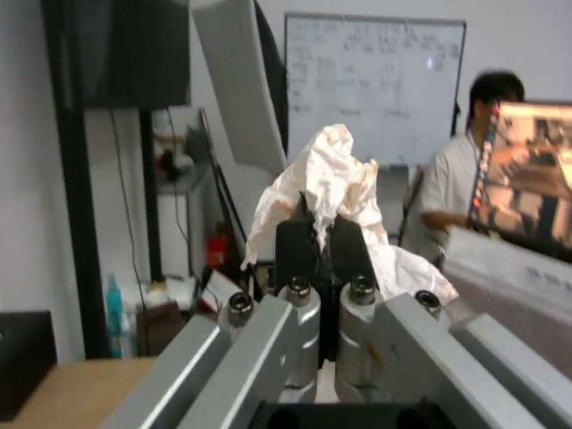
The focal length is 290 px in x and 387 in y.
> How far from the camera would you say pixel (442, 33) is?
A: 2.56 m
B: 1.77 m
A
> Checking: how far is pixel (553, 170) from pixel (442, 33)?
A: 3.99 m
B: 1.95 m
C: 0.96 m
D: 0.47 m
B
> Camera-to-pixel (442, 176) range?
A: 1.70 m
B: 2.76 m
A
